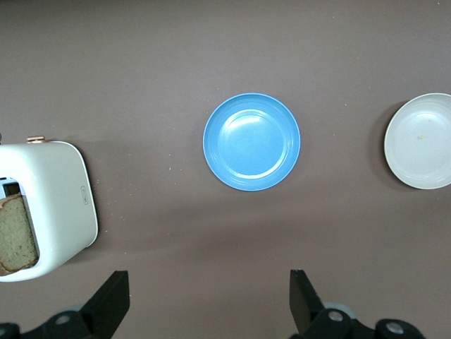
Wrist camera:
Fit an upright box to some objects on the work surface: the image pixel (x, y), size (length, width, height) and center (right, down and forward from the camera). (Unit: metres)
1. blue plate: [251, 142]; [0.194, 0.192, 0.019]; [0.055, -0.055, 0.569] m

